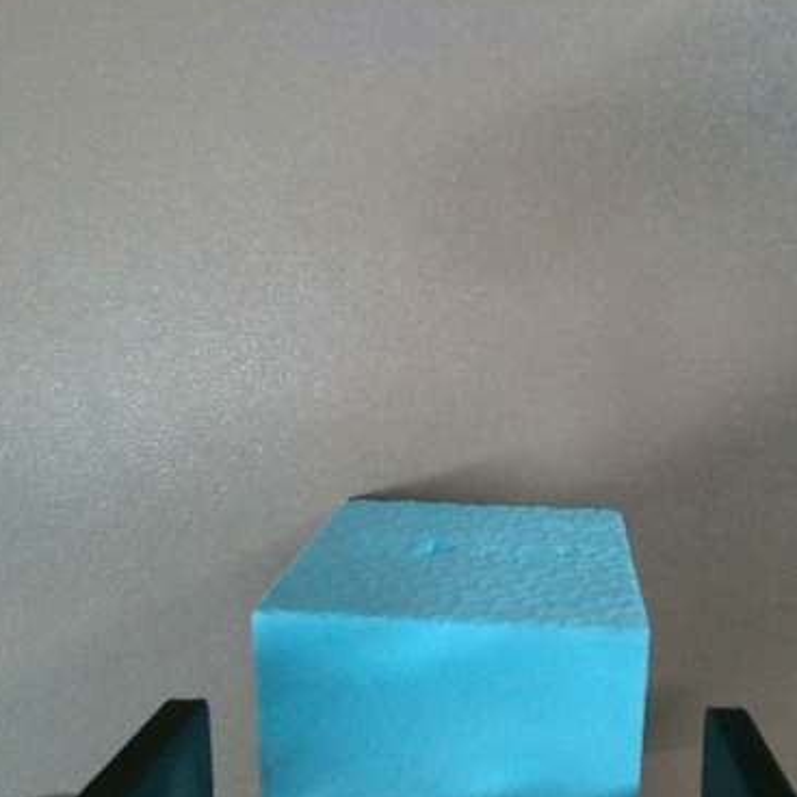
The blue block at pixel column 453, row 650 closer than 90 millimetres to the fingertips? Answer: yep
